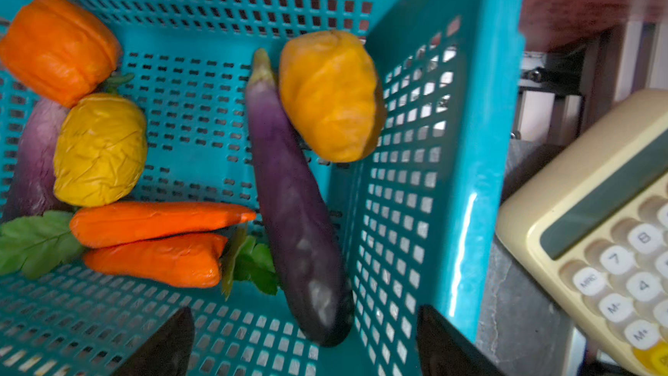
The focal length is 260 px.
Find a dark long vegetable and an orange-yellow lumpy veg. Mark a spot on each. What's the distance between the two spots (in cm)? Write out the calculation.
Dark long vegetable: pixel (307, 260), depth ≈ 16.1 cm
Orange-yellow lumpy veg: pixel (328, 77), depth ≈ 15.4 cm
Difference across the image ≈ 10.4 cm
Depth difference = 16.1 − 15.4 = 0.7 cm
Distance = √(difference across the image² + depth difference²) = √(10.4² + 0.7²) = 10.4 cm
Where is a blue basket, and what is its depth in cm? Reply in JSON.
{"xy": [33, 340], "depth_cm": 16.0}
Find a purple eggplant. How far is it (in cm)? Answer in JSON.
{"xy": [31, 198], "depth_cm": 20.4}
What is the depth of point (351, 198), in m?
0.203
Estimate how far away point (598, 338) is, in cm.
15.9
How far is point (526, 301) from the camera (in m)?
0.185
